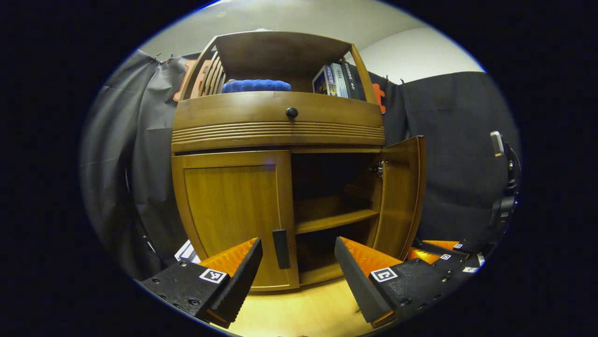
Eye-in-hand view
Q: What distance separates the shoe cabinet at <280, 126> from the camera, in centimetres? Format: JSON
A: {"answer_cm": 29.5}
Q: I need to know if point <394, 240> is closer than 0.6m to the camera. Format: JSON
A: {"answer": true}
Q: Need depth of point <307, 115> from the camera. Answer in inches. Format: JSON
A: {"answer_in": 12.0}
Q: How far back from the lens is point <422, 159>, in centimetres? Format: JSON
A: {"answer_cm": 23.3}
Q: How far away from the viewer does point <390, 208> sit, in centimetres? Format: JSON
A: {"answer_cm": 33.3}
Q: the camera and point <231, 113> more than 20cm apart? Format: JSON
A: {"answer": true}
